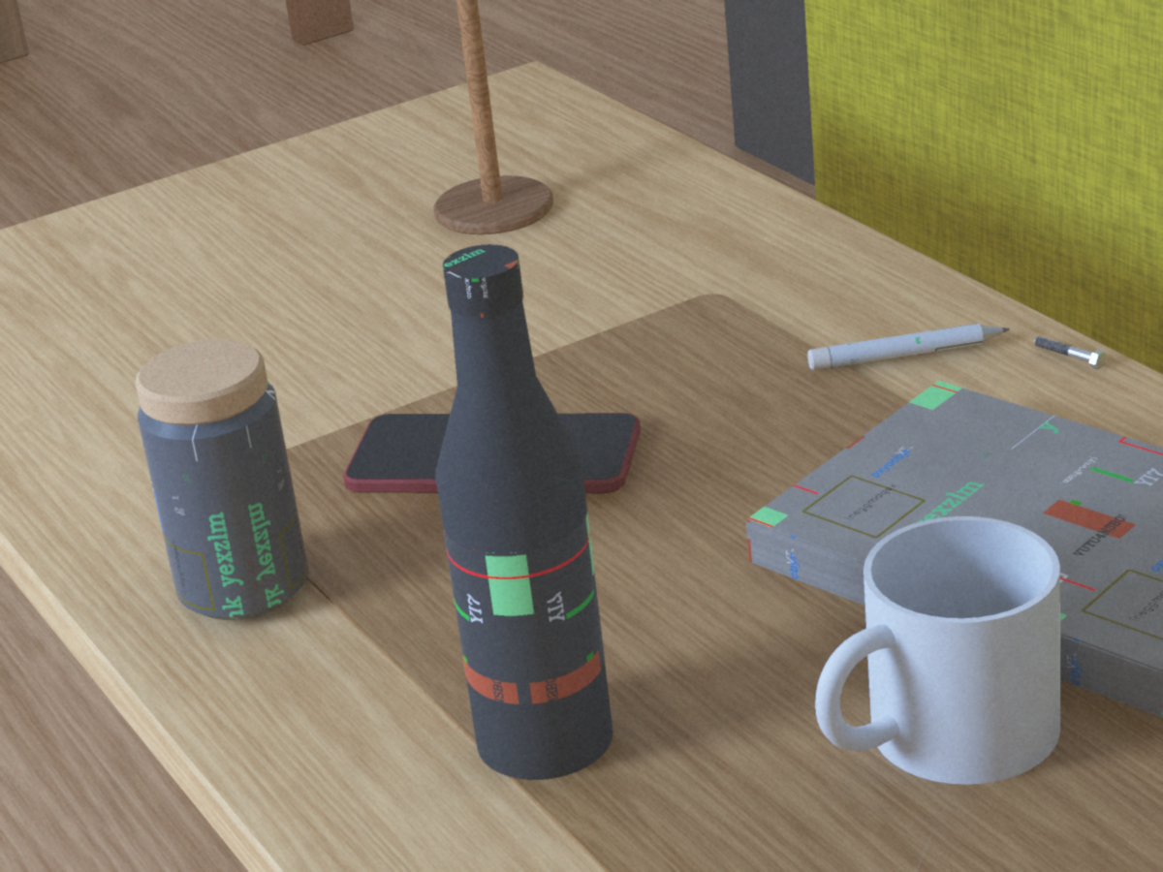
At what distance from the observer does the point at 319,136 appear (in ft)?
5.55

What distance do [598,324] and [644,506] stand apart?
8.36 inches

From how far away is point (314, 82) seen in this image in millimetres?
4103

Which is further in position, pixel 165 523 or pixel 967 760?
pixel 165 523

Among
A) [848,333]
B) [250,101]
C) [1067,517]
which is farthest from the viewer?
[250,101]

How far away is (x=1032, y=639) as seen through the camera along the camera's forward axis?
0.96 m

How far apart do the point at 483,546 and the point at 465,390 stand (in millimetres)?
65

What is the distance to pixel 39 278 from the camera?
1.53 metres

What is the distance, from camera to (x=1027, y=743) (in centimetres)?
98.7

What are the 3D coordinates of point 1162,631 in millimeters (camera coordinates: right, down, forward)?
(249, 84, 1029)

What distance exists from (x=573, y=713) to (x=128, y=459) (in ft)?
1.31

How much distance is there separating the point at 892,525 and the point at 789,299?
29.8 centimetres

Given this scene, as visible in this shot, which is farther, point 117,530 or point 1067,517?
point 117,530

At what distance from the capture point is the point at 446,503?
970mm

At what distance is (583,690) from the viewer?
1009 mm

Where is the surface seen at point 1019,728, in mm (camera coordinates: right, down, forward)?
(179, 119, 981)

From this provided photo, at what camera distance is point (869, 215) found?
1.93 meters
